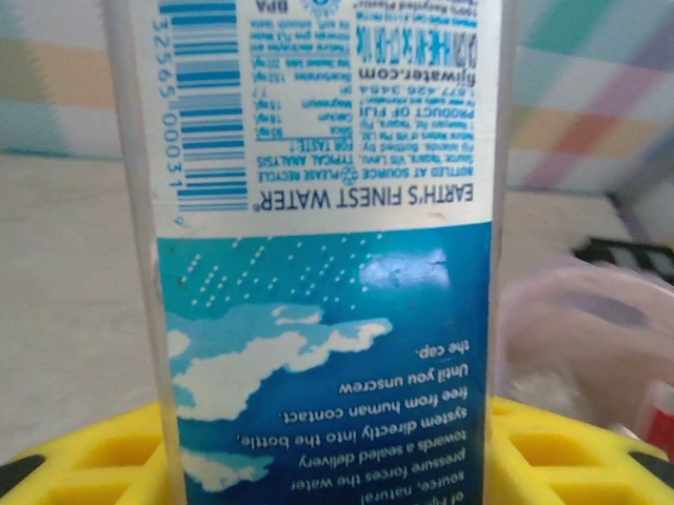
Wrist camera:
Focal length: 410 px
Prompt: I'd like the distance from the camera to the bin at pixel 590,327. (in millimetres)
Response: Around 347 millimetres.

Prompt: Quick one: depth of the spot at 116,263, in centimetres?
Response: Around 52.9 centimetres.

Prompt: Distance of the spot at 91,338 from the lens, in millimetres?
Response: Around 475 millimetres.

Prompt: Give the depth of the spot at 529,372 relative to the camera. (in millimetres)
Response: Around 327 millimetres.

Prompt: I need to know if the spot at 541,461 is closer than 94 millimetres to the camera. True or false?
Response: True.

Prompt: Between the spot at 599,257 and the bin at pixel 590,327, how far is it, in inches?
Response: Around 16.3 inches.

